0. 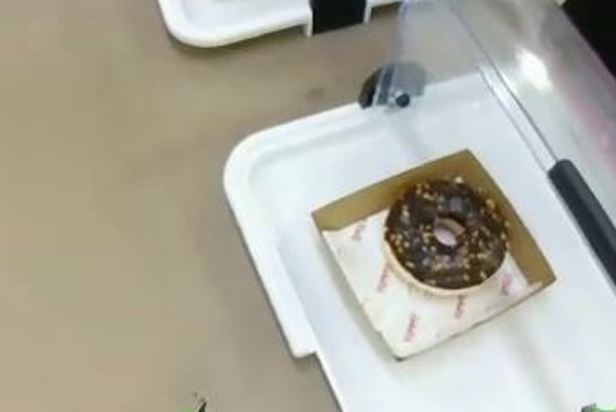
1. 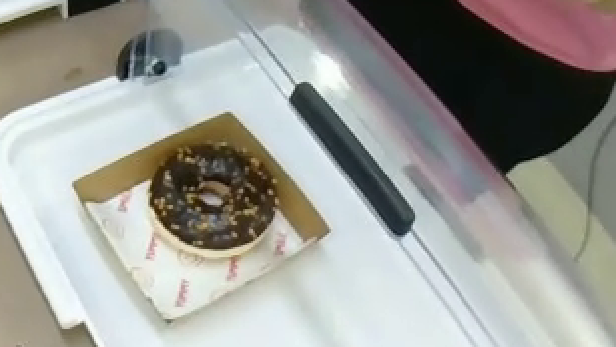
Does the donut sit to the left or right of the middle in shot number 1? left
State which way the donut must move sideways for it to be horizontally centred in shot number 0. left
